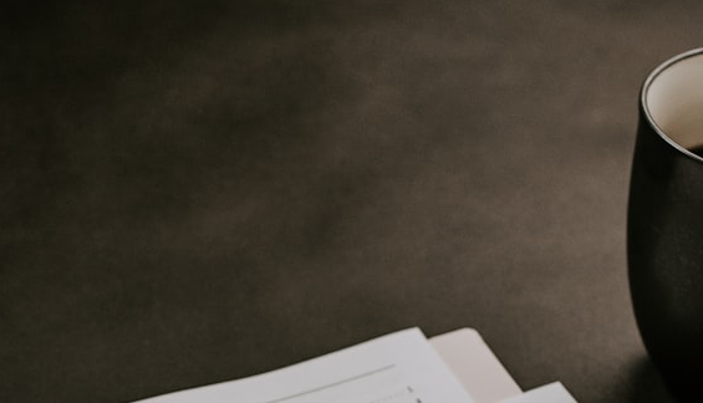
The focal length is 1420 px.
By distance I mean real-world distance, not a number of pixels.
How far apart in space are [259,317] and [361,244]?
3.3 inches

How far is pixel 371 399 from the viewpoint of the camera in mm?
627

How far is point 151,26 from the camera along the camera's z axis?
0.95 metres

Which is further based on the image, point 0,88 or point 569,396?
point 0,88

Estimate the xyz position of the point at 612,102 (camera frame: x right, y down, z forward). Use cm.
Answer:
(16, -6, 88)

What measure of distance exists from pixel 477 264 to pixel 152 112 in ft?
0.79

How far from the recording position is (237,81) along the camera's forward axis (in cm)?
89

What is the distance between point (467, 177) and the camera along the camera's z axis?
2.65 ft

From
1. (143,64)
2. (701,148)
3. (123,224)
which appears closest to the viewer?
(701,148)

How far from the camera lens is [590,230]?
765 millimetres

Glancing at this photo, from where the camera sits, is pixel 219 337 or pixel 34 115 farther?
pixel 34 115

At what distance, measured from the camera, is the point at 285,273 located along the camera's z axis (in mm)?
725

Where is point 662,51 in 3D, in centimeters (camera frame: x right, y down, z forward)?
(21, -10, 94)

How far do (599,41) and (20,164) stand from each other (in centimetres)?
39

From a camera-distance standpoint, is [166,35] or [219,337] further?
[166,35]

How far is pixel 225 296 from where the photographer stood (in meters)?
0.71

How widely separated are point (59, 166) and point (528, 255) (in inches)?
10.7

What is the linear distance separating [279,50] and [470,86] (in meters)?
0.13

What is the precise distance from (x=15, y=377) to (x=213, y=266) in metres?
0.12

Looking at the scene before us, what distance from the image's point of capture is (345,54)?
93 centimetres

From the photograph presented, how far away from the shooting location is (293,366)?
2.13ft

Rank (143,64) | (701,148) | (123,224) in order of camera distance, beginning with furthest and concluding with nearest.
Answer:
(143,64) > (123,224) > (701,148)

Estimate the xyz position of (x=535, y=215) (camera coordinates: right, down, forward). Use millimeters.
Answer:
(100, 8, 776)
